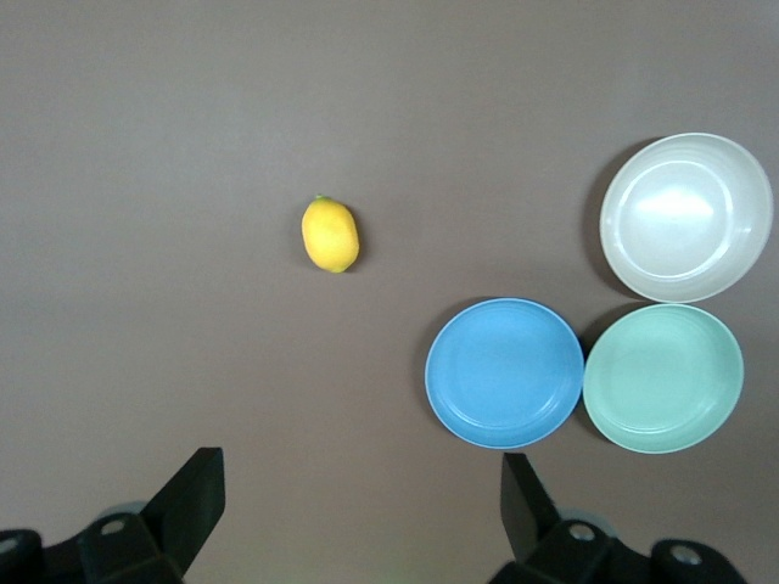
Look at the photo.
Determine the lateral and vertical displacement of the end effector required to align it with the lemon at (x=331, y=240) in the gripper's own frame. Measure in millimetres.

left: 60, up: 94

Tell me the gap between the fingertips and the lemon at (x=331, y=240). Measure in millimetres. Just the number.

393

